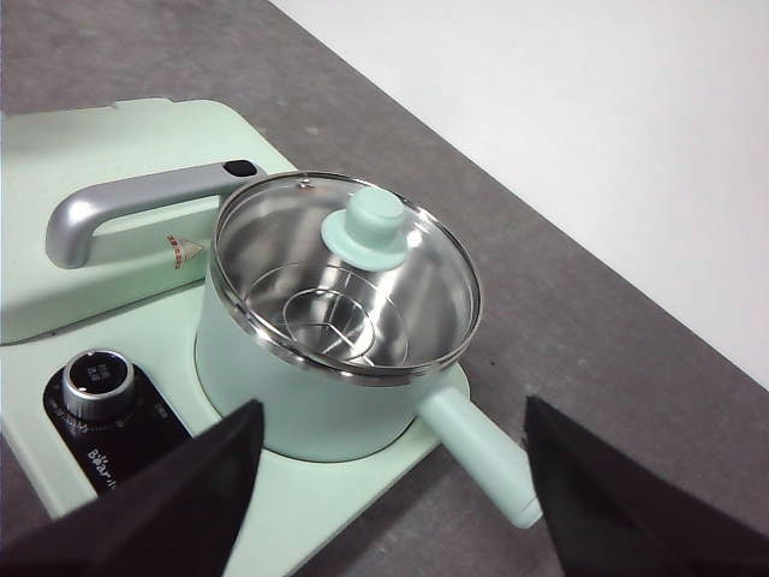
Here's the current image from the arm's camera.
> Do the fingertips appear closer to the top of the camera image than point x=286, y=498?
Yes.
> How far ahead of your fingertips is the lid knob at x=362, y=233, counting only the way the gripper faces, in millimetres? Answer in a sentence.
Ignoring sideways offset, the lid knob at x=362, y=233 is ahead of the fingertips along the gripper's pointing direction by 165 mm.
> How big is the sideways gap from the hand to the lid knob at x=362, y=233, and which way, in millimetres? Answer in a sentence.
Seen from the wrist camera, the lid knob at x=362, y=233 is offset from the fingertips by 17 mm to the left.
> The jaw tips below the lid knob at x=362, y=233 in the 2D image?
Yes.
